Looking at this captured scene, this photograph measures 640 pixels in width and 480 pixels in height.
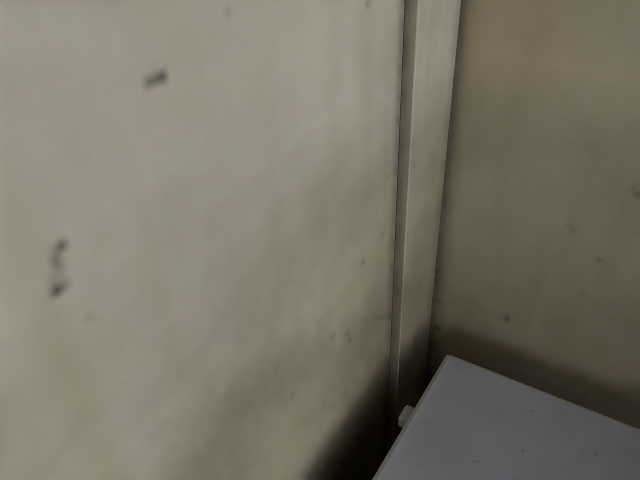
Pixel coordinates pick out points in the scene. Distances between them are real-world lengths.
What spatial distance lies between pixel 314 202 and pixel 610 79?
0.65 m

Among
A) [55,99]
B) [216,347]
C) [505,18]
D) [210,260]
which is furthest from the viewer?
[505,18]

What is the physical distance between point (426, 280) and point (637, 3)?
805mm

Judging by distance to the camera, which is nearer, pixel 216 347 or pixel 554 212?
pixel 216 347

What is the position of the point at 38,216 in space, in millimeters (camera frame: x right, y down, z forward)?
(-258, -22, 511)

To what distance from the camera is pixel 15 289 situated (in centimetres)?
51.2

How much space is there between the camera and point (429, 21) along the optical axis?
1.06 metres

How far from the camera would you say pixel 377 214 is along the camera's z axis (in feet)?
3.90

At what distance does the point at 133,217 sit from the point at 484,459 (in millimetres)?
984

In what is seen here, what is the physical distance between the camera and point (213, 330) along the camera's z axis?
79.6cm

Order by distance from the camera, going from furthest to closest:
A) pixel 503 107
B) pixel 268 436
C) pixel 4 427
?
1. pixel 503 107
2. pixel 268 436
3. pixel 4 427

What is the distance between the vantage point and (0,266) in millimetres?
493

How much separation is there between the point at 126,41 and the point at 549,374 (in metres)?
1.43

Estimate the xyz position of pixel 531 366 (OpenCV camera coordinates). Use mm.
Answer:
(597, 357, 1573)

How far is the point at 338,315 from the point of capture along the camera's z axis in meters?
1.16

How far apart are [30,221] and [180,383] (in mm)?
344

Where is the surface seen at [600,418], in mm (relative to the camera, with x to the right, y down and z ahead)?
(656, 418, 1304)

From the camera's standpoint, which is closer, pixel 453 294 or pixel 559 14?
pixel 559 14

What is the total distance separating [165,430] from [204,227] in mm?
290

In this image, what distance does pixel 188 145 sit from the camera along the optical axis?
0.65 m

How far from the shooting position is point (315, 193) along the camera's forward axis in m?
0.94

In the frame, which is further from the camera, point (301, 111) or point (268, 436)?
point (268, 436)

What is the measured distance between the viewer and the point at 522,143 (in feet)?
4.12
